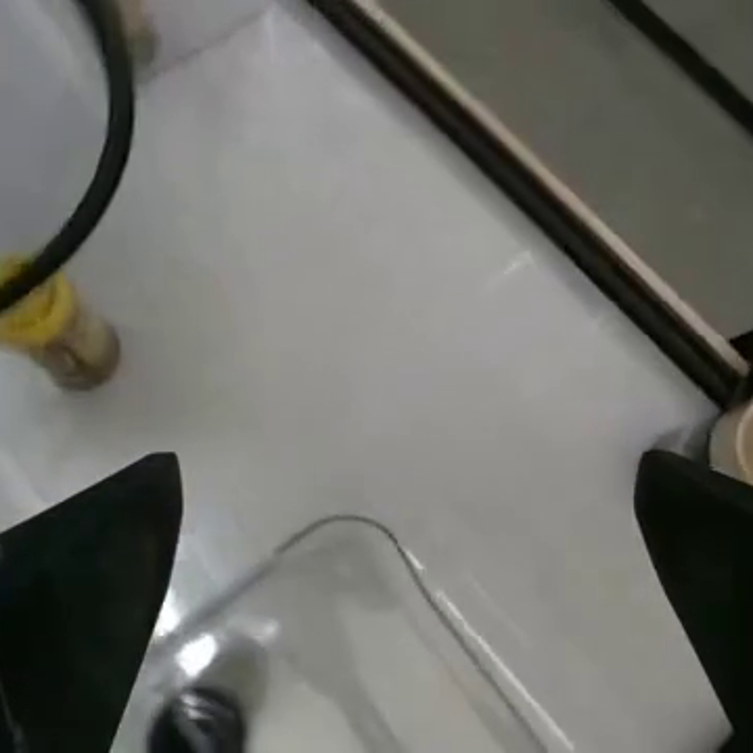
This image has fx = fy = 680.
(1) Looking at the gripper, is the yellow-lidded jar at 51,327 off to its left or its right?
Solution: left
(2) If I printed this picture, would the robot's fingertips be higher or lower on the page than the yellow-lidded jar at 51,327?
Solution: lower
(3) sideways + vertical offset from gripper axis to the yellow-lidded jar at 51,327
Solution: left: 167 millimetres, down: 42 millimetres
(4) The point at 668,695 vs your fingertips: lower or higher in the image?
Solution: lower
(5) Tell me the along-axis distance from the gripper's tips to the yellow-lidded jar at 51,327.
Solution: 234 millimetres
